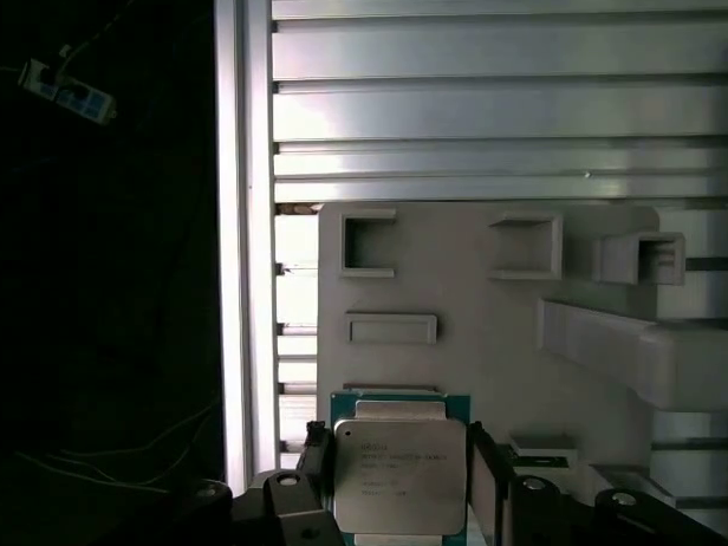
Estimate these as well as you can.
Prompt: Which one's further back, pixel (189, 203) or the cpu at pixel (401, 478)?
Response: pixel (189, 203)

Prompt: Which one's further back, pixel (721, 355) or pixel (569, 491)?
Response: pixel (569, 491)

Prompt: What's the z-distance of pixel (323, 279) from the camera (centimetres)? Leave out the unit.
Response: 30.5

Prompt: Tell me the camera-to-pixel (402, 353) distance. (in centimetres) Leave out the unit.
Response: 30.2

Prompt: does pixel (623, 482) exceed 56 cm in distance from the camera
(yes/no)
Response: No.

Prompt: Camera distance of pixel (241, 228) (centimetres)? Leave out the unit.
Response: 31.0

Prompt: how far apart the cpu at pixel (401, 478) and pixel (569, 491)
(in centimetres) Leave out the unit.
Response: 20.8

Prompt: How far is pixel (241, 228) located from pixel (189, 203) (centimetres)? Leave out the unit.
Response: 88.8

